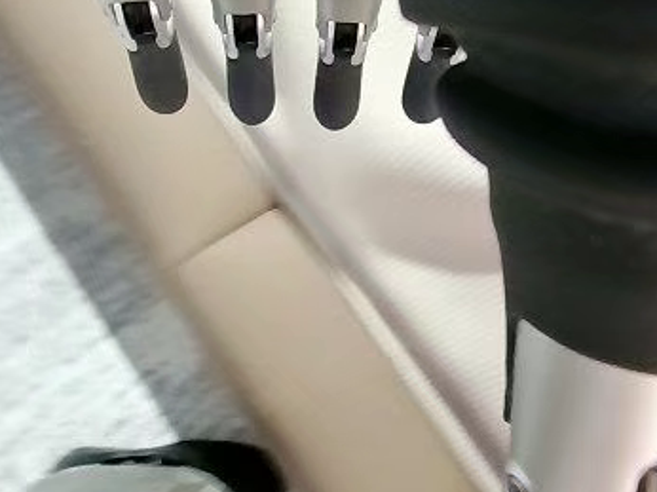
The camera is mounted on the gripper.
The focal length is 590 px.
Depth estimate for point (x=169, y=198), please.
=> approximately 367 mm
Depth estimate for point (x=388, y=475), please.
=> approximately 343 mm
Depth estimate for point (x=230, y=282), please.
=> approximately 360 mm
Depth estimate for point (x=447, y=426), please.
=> approximately 345 mm
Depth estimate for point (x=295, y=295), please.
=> approximately 358 mm
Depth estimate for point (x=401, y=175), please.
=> approximately 289 mm
